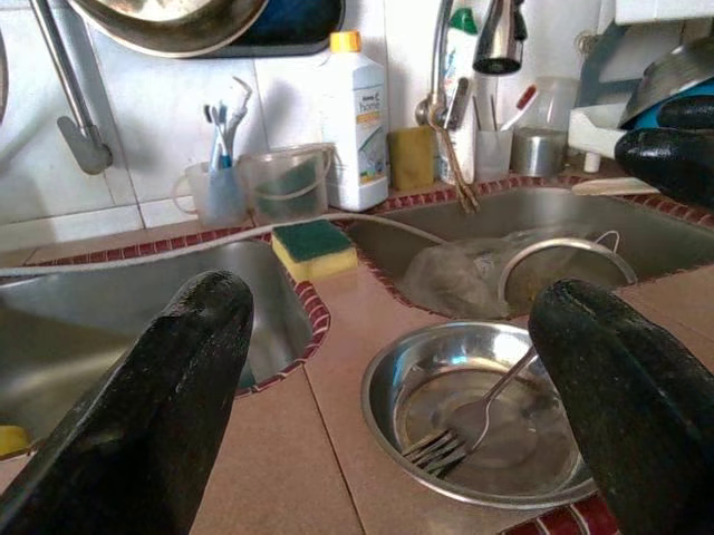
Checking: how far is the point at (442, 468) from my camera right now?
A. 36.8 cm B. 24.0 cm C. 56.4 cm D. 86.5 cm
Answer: B
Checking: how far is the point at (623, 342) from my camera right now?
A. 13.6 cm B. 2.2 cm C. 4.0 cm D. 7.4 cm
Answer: D
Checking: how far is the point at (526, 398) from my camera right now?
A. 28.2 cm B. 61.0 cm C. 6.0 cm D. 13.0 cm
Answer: A
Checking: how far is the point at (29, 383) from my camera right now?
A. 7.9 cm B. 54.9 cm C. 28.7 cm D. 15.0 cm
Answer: B
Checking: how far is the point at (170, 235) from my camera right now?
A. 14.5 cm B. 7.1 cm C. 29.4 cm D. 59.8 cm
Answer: D
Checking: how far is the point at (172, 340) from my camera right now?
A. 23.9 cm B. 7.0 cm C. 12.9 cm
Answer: B
